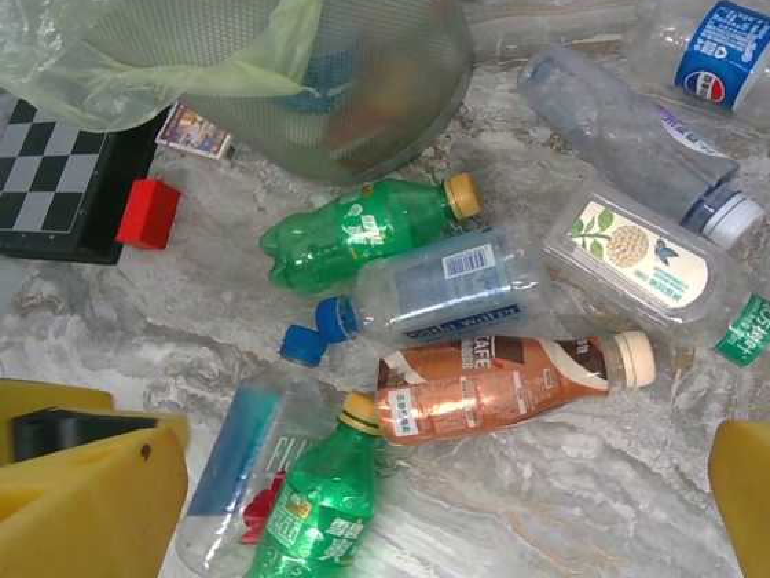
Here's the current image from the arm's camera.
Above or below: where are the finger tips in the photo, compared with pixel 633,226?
Below
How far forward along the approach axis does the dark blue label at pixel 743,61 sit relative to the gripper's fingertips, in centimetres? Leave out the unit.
27.2
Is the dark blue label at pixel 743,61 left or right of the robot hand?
right
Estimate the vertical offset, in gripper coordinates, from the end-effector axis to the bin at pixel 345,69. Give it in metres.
up by 0.032
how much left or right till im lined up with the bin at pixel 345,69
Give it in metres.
left by 0.057
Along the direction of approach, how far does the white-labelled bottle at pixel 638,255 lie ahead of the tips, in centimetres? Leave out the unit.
19.9
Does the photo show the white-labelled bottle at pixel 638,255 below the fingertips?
No
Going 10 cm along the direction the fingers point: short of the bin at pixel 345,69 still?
Yes
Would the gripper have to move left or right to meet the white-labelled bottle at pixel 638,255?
right
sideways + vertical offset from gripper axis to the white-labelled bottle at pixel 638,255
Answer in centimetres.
right by 10.9, down by 5.9
